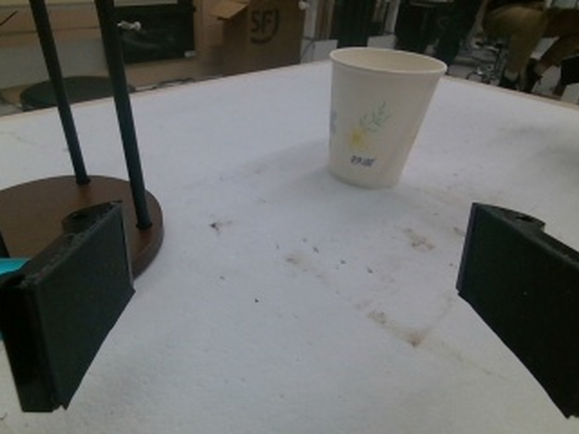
> For this image, determine the depth of the point at 527,351. [centimetres] Number only.
8.1
> For this image, determine the depth of the point at 270,35. [centimetres] Number only.
252.8
> For this image, determine the depth of the point at 196,212. [centimetres] Number only.
23.2
